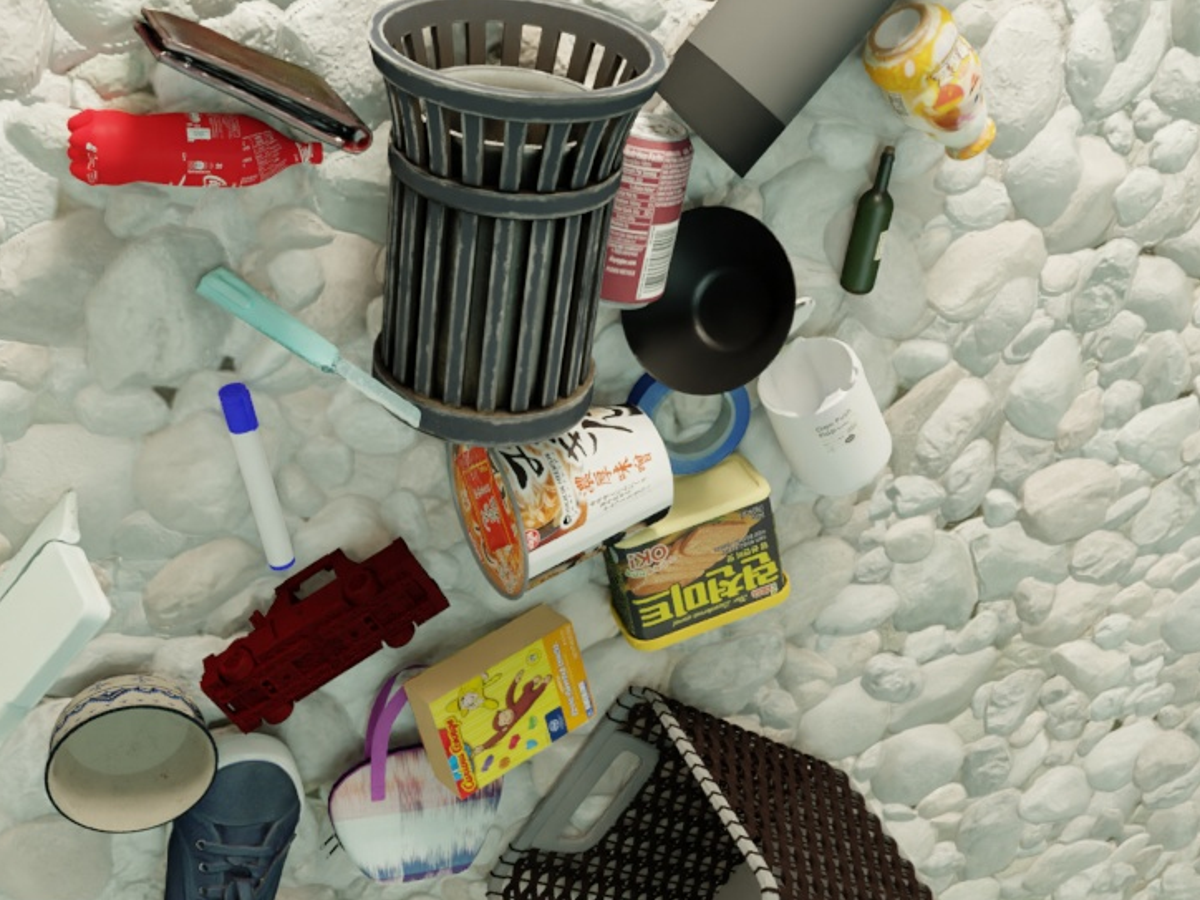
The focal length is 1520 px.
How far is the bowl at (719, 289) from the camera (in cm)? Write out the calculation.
Opposite edges: (765, 225), (667, 387)
Actual span ≈ 12.7 cm
Span in the image = √((765 − 667)² + (387 − 225)²) = 189 px
Depth = focal length × actual span / span in the image = 1520 × 12.7 / 189 = 102.1 cm
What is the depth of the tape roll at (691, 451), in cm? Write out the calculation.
Opposite edges: (627, 404), (751, 404)
Actual span ≈ 8.9 cm
Span in the image = 751 − 627 = 124 px
Depth = focal length × actual span / span in the image = 1520 × 8.9 / 124 = 109.1 cm
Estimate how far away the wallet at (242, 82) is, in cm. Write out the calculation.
Opposite edges: (136, 17), (371, 133)
Actual span ≈ 14.2 cm
Span in the image = √((371 − 136)² + (133 − 17)²) = 262 px
Depth = focal length × actual span / span in the image = 1520 × 14.2 / 262 = 82.4 cm
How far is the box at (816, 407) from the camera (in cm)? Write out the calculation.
Opposite edges: (793, 338), (860, 490)
Actual span ≈ 11.8 cm
Span in the image = √((860 − 793)² + (490 − 338)²) = 166 px
Depth = focal length × actual span / span in the image = 1520 × 11.8 / 166 = 108.0 cm
